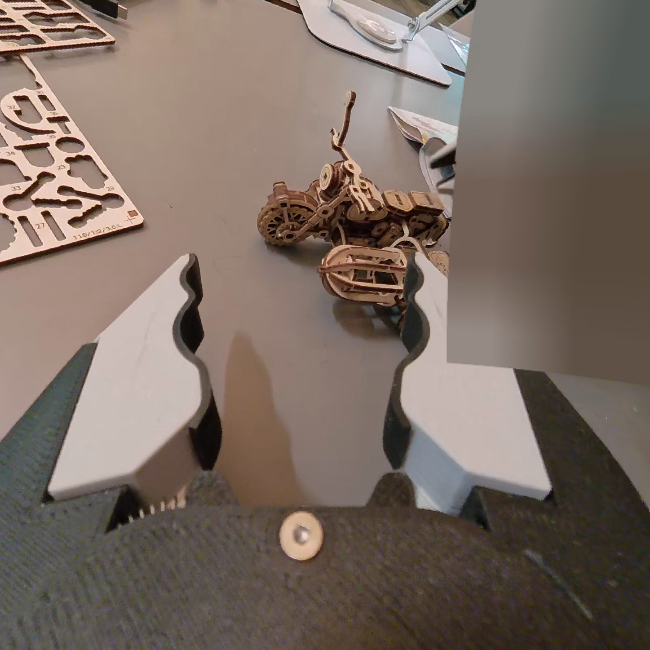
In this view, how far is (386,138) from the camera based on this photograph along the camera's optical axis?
1.140 feet

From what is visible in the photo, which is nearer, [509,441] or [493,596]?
[493,596]

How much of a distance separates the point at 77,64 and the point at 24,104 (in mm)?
61

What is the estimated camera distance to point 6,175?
6.64 inches

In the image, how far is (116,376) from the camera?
79mm

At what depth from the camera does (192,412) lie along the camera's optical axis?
0.238ft

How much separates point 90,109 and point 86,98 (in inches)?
0.43

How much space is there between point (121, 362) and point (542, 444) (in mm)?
88

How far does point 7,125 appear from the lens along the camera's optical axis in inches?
7.15

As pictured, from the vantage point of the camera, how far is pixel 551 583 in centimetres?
5.1

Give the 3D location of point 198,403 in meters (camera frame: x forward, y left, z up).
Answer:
(0.074, 0.026, -0.016)

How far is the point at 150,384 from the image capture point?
0.078 m

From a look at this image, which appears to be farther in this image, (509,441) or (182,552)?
(509,441)

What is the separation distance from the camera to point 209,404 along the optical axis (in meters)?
0.074

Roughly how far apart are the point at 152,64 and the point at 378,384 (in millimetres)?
292

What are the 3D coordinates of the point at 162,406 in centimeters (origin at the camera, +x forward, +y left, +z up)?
(7.3, 3.3, -1.6)

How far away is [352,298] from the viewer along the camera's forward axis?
0.191 metres

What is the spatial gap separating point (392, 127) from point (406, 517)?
1.288ft

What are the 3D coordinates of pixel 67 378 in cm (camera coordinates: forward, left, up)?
(7.8, 5.6, -1.1)
